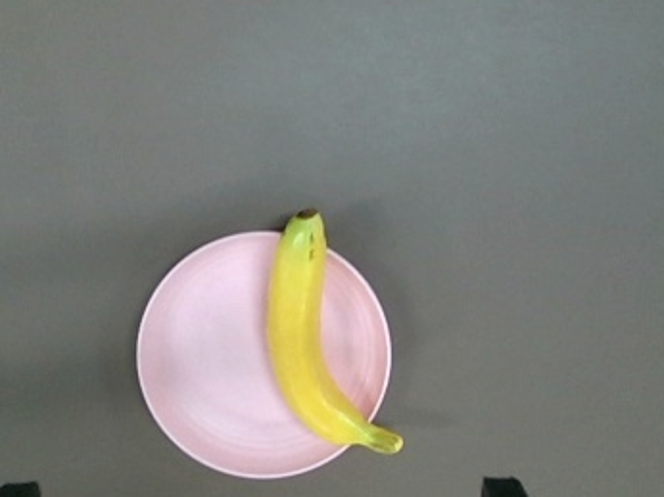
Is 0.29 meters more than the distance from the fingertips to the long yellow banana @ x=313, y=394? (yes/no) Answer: No.
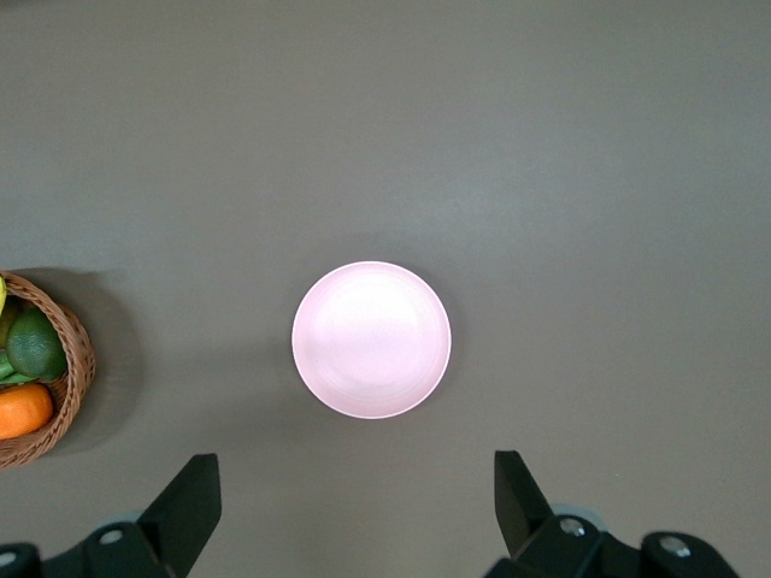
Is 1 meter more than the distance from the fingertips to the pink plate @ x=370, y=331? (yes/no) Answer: Yes.
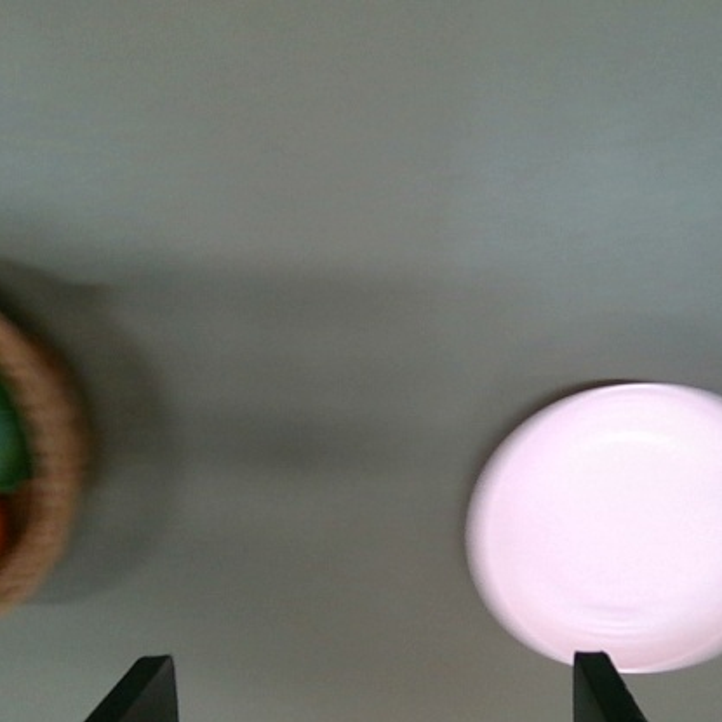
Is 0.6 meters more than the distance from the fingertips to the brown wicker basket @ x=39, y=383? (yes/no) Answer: Yes.
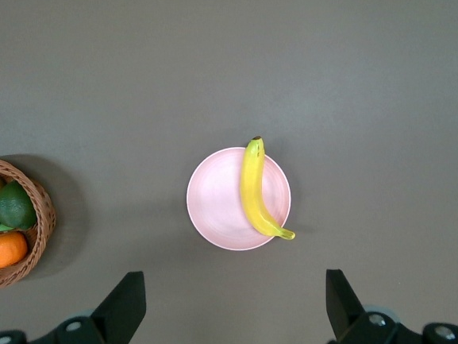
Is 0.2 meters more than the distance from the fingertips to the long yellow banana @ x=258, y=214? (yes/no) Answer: No.
